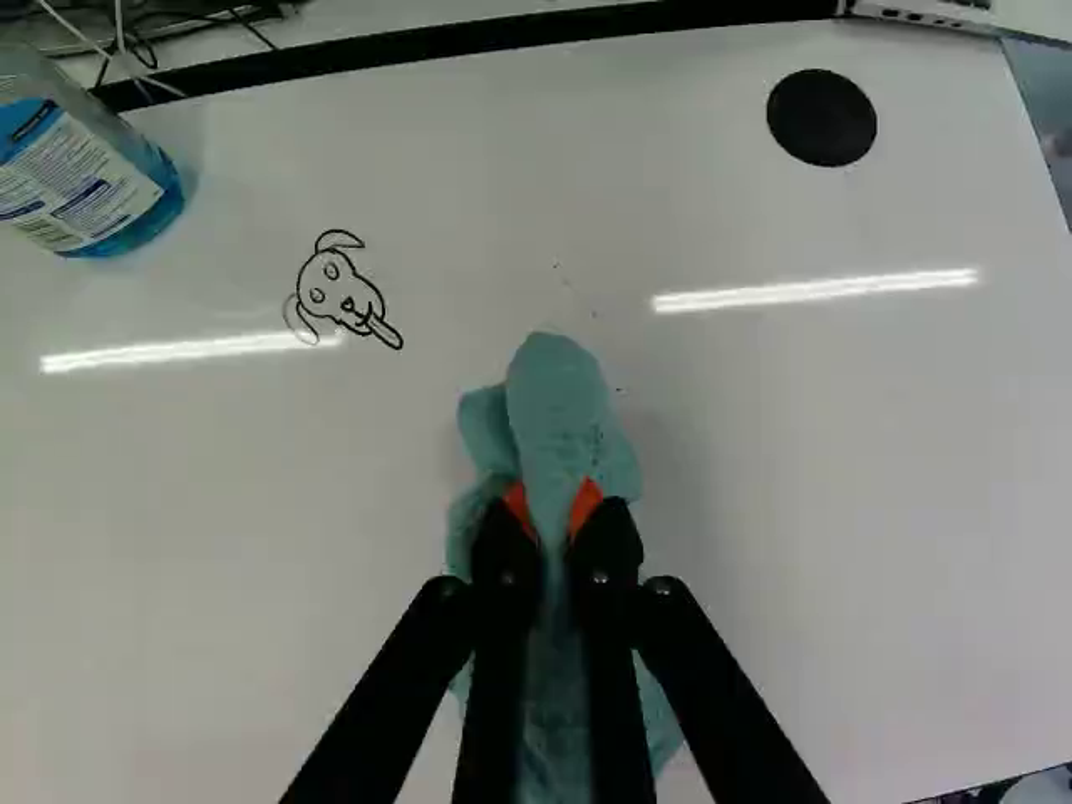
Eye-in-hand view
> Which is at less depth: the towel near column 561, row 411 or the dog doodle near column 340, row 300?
towel
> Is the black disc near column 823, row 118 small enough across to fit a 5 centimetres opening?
No.
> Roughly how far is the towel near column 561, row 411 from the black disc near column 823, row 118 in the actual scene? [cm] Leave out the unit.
35.7
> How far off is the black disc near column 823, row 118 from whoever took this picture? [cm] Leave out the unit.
31.8
